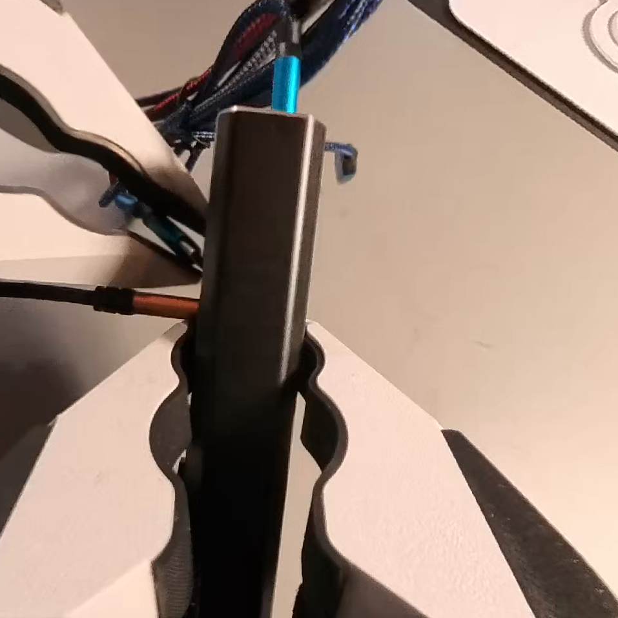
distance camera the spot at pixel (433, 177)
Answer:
I'd estimate 29.5 centimeters.
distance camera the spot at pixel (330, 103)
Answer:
I'd estimate 31.5 centimeters.
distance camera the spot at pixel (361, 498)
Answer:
I'd estimate 7.9 centimeters.
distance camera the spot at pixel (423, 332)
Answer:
I'd estimate 24.3 centimeters.
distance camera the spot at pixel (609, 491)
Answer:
I'd estimate 21.6 centimeters.
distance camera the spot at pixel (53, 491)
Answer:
I'd estimate 7.4 centimeters.
